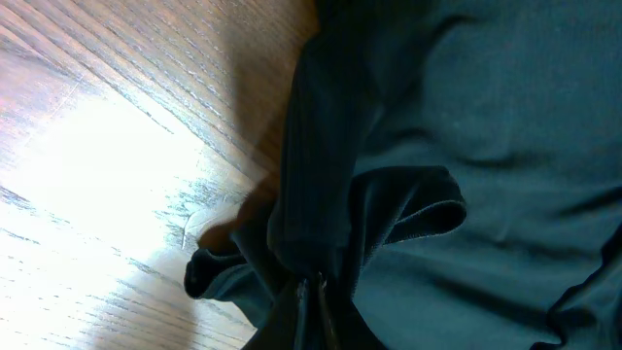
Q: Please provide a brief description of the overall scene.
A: A dark fabric item lies rumpled across a surface with a wood-grain appearance. The fabric covers much of the right side of the view, while the left side shows the bare surface with a bright patch of reflected light.
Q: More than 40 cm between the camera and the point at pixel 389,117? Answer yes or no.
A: No
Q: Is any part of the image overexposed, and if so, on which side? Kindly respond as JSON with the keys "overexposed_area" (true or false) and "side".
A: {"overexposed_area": true, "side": "left"}
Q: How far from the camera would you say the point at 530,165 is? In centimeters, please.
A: 22.5 cm
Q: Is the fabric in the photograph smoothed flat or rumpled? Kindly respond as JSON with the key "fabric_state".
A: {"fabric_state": "rumpled"}
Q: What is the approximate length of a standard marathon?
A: A standard marathon is approximately 42.2 kilometres long.
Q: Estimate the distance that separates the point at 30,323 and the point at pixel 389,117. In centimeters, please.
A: 23.6 cm
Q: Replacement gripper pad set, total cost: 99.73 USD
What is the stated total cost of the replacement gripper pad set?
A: 99.73 USD
